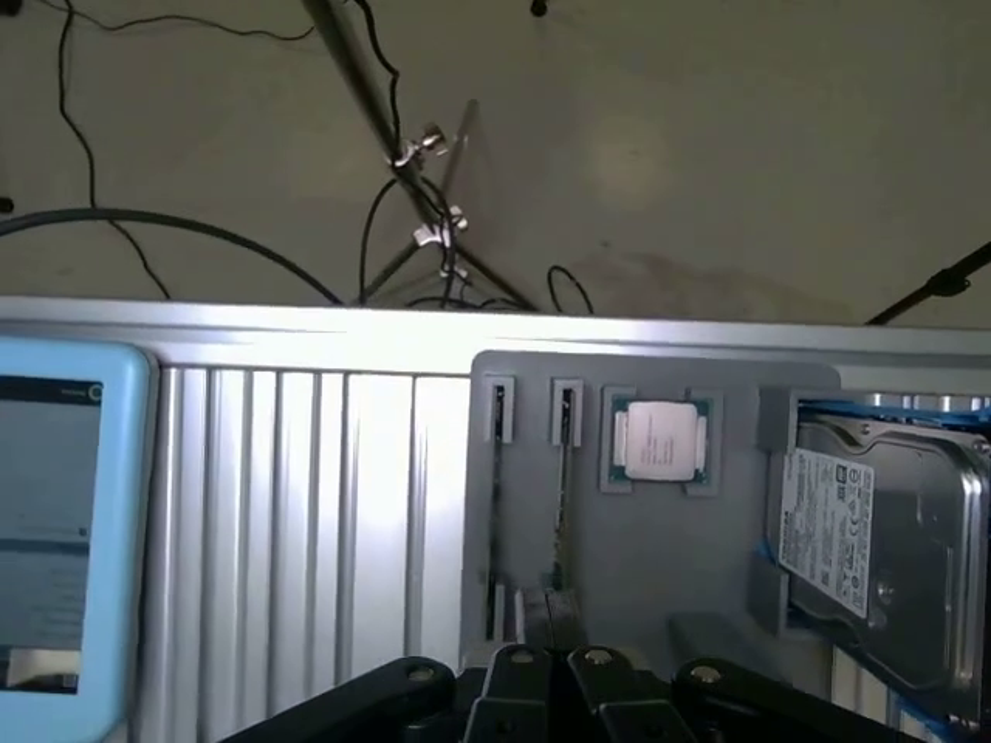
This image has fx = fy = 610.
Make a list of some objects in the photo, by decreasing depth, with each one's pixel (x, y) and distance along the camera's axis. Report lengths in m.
black metal tripod stand: [953, 280]; 0.740 m
gray plastic tray: [644, 556]; 0.340 m
black metal tripod stand: [333, 45]; 0.335 m
CPU processor: [651, 440]; 0.327 m
light blue tablet: [76, 418]; 0.315 m
silver hard drive: [918, 627]; 0.214 m

